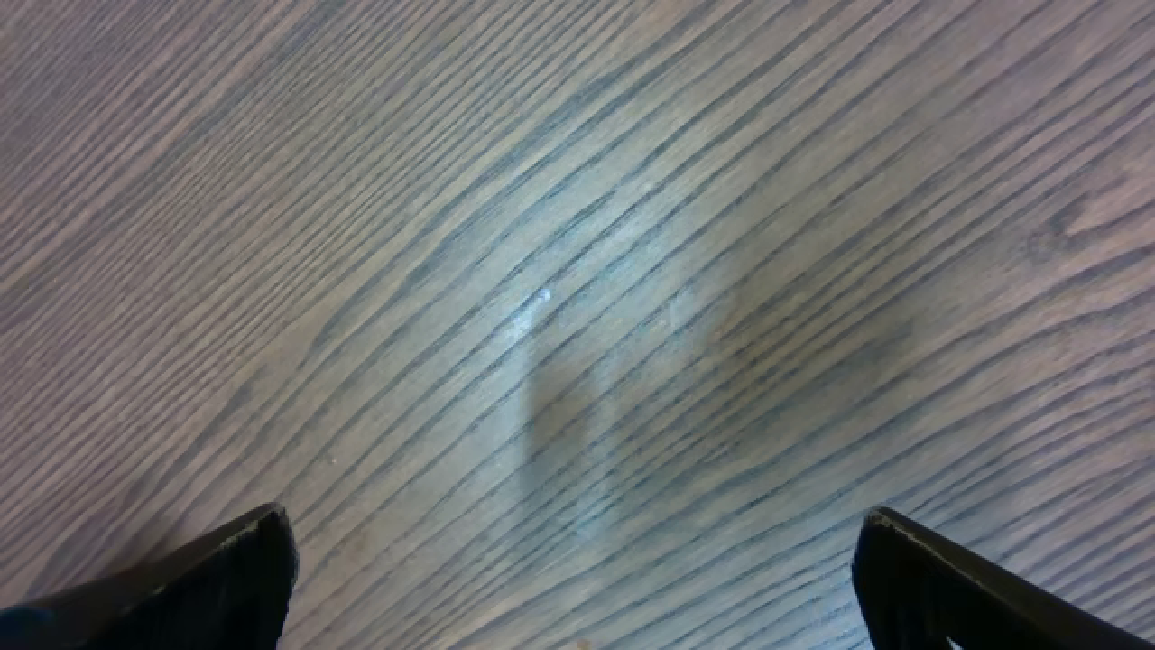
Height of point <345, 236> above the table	0.000 m
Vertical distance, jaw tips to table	0.097 m
